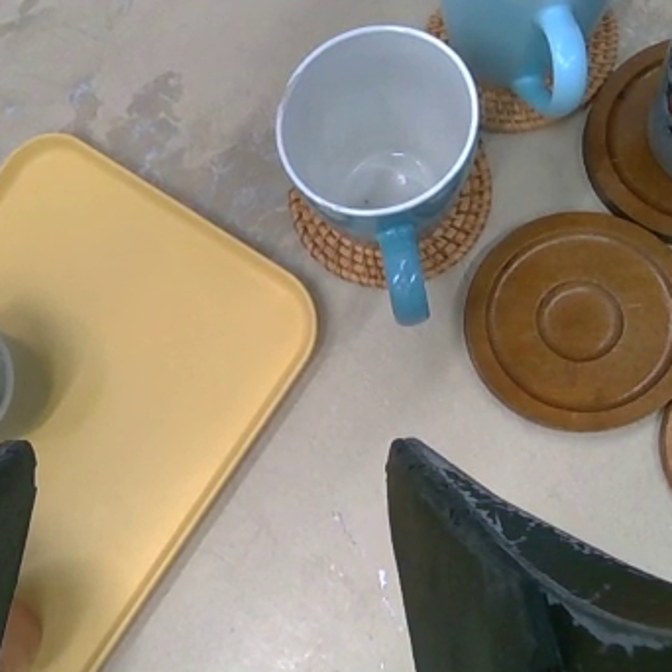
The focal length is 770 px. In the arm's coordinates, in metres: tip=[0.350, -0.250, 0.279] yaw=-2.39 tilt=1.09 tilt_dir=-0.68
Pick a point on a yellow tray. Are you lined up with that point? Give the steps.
Yellow tray: at (173, 336)
Spot straight below the gripper: (356, 493)
Offset right in the image ≈ -0.098 m
Offset up in the image ≈ 0.086 m
Image right, in the arm's axes = (cos(yaw), sin(yaw)) = (cos(-2.39), sin(-2.39)) = (-0.731, -0.683)
Image up, in the arm's axes = (-sin(yaw), cos(yaw)) = (0.683, -0.731)
Move = offset right * image right + offset up * image up = -0.098 * (-0.731, -0.683) + 0.086 * (0.683, -0.731) = (0.130, 0.004) m
New position = tip + move = (0.350, -0.250) + (0.130, 0.004) = (0.480, -0.246) m
Length of the move = sqrt(0.130^2 + 0.004^2) = 0.130 m
Lined up (within 0.02 m)? 0.130 >= 0.02, so no
